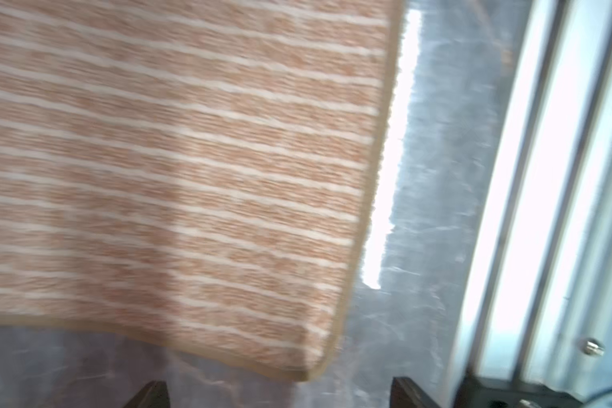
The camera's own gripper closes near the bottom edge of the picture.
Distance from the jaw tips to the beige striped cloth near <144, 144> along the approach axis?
9.0 cm.
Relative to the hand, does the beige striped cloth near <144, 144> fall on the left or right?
Left.
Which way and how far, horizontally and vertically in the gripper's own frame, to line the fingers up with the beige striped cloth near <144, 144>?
Left: 7.3 cm and up: 6.5 cm.
